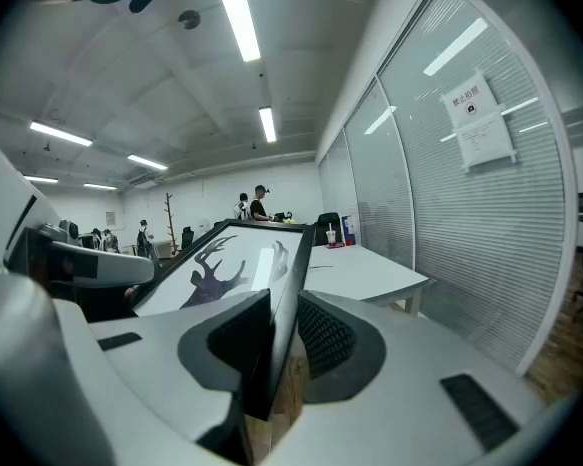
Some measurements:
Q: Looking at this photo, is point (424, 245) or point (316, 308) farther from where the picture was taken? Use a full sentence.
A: Of the two, point (424, 245) and point (316, 308), the farther is point (424, 245).
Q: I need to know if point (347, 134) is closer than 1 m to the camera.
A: Nope
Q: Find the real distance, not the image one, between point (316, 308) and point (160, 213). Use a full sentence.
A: The distance separating point (316, 308) and point (160, 213) is roughly 6.52 m.
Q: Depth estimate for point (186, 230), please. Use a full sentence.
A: The distance between the lens and point (186, 230) is 4.11 m.
